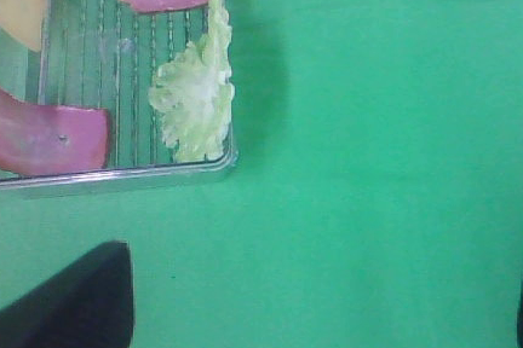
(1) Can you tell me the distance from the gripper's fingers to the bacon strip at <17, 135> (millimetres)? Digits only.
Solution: 272
